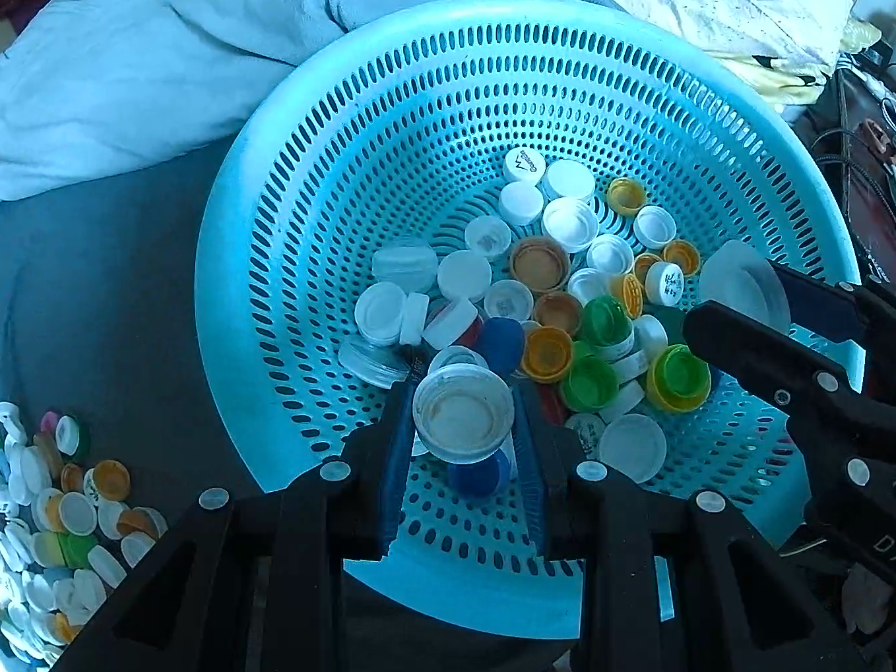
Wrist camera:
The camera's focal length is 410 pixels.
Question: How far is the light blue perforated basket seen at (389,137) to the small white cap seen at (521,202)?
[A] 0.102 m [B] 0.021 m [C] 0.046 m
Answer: A

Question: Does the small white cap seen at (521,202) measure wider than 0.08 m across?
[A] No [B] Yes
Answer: A

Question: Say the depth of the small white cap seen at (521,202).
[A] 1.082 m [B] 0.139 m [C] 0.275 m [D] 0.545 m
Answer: C

